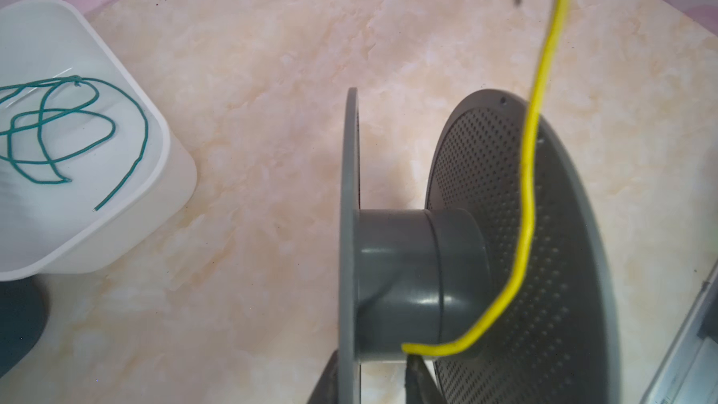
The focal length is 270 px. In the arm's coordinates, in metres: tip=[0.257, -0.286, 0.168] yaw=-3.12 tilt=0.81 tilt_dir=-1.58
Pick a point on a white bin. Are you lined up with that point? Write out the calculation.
White bin: at (57, 236)
Going straight down, the gripper lands at: (366, 335)
Error right in the picture ≈ -0.293 m
Error up in the picture ≈ 0.085 m
Picture right, in the arm's axes = (cos(yaw), sin(yaw)) = (cos(-3.12), sin(-3.12)) = (-1.000, -0.022)
Picture up, in the arm's axes = (-sin(yaw), cos(yaw)) = (0.022, -1.000)
Move = error right * picture right + error up * picture up = -0.293 * (-1.000, -0.022) + 0.085 * (0.022, -1.000) = (0.295, -0.079) m
Goal = tip + move = (0.257, -0.286) + (0.295, -0.079) = (0.552, -0.365) m
Length of the move = sqrt(0.295^2 + (-0.079)^2) = 0.305 m
Lined up (within 0.02 m)? 0.305 >= 0.02, so no
